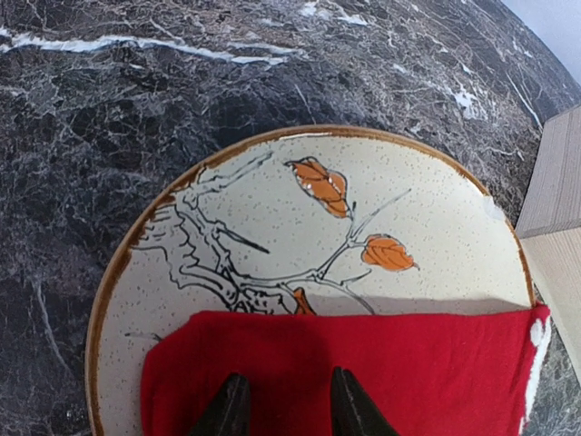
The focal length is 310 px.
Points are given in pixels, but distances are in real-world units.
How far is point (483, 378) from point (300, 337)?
90mm

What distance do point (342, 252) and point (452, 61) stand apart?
17.2 centimetres

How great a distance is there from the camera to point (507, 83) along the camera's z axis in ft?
0.665

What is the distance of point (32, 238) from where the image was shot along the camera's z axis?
0.094m

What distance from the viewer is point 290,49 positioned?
0.142 meters

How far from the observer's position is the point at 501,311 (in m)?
0.126

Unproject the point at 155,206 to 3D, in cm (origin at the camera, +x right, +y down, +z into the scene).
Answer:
(-3.7, -0.4, 8.6)

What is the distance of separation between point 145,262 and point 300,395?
0.216ft

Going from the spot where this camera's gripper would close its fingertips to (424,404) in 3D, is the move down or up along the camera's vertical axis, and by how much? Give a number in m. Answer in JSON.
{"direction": "down", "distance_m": 0.022}

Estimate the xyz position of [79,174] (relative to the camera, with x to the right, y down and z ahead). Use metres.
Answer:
(-0.080, -0.018, 0.104)

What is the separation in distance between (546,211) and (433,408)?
0.459 feet

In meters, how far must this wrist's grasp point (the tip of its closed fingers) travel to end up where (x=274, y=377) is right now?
0.005

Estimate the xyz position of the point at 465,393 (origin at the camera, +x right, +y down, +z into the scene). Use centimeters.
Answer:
(7.8, 7.5, 10.4)

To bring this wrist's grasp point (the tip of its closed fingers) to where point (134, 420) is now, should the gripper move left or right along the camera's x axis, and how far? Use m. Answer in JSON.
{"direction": "left", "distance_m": 0.048}

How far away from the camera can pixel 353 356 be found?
101mm

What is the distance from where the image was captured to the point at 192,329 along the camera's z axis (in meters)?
0.091

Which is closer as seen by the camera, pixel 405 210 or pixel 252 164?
pixel 252 164

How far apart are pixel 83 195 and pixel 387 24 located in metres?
0.198

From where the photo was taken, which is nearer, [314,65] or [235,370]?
[235,370]

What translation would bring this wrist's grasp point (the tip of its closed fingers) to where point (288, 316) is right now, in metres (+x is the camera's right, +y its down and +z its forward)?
(0.000, -0.019, 0.012)

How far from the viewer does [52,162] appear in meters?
0.101

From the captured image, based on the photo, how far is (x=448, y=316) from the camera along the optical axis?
0.114 metres

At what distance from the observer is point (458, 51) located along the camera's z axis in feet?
0.615

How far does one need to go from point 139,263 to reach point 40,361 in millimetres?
66
